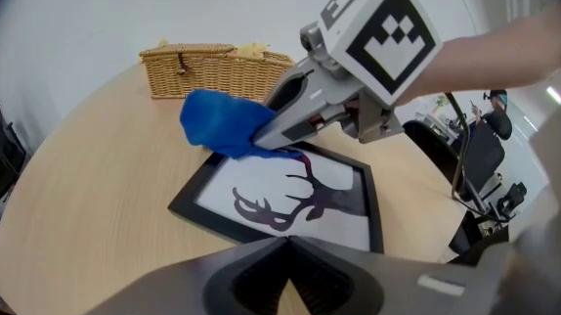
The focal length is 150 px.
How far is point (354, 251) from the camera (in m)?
0.072
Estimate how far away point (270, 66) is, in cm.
23.9
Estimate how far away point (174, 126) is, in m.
0.194
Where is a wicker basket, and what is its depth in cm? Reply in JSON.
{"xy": [212, 71], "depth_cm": 23.2}
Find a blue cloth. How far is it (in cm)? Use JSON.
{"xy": [223, 121], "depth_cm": 13.6}
